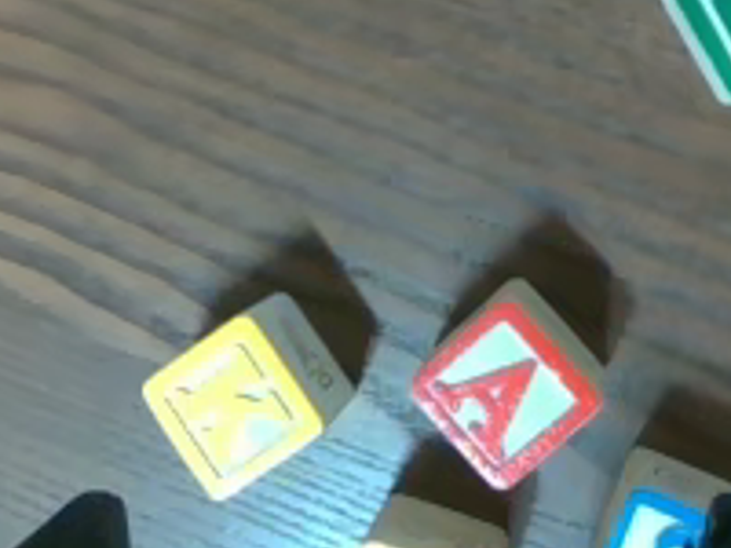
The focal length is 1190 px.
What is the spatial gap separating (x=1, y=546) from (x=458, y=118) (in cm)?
15.6

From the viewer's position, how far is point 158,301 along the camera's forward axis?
0.288 meters

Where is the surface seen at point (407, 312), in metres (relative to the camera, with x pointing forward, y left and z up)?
(0.276, -0.010, -0.008)

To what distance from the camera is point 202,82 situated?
0.913ft

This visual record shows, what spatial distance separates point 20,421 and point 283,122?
0.328 feet

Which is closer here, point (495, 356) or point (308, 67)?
point (495, 356)

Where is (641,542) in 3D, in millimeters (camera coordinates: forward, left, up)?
(241, -55, -53)

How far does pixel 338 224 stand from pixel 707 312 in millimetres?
85

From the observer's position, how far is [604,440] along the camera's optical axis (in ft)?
0.888

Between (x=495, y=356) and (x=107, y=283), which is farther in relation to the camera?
(x=107, y=283)

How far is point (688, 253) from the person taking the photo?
0.261m

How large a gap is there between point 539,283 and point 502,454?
0.043 m

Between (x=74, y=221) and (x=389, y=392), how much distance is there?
3.40 inches

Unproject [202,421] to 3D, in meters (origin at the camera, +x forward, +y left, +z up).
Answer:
(0.257, 0.034, -0.031)

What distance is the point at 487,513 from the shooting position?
27.9cm

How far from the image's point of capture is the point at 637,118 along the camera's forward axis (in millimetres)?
259

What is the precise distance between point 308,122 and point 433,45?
3.4 cm

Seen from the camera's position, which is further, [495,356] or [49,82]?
[49,82]

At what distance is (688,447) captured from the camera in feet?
0.876

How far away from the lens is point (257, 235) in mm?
281

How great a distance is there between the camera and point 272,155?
27.7 cm
